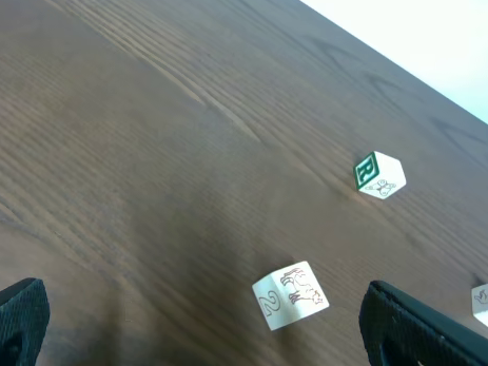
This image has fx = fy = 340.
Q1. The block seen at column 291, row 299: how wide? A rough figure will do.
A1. 4 cm

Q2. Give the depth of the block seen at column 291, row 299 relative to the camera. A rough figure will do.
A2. 21 cm

